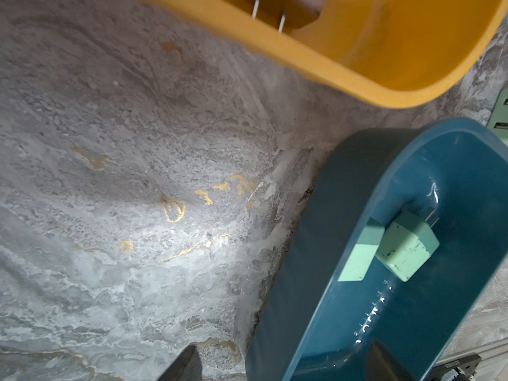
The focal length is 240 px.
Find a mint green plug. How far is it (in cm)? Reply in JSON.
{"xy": [408, 245], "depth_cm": 19.2}
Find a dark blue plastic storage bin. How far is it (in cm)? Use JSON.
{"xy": [444, 166], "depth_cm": 18.7}
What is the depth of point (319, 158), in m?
0.162
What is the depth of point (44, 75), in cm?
9.7
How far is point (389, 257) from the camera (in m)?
0.196
